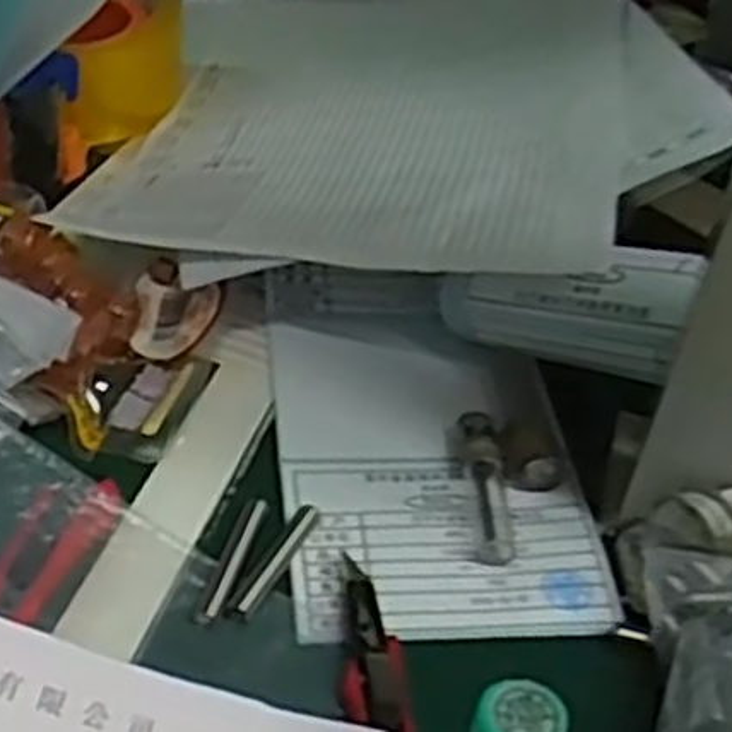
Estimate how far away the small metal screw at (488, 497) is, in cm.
40.4
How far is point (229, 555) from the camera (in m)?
0.383
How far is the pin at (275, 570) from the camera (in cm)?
38.6
